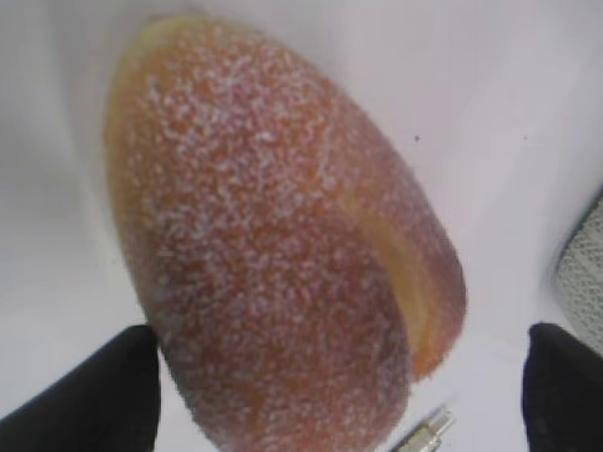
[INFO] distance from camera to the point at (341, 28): 14 cm
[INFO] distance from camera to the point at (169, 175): 10 cm
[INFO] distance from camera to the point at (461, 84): 17 cm
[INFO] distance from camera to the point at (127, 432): 11 cm
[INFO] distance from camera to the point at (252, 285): 10 cm
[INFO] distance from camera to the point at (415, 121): 17 cm
